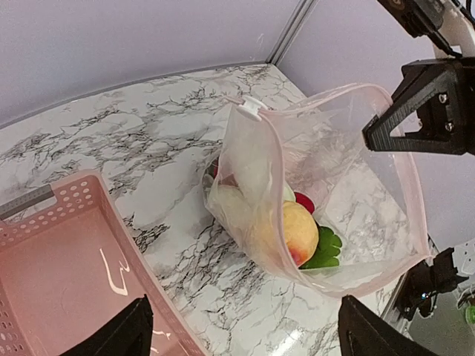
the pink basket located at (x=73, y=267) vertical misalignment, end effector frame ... Down: 13cm.
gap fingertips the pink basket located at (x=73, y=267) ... 29cm.
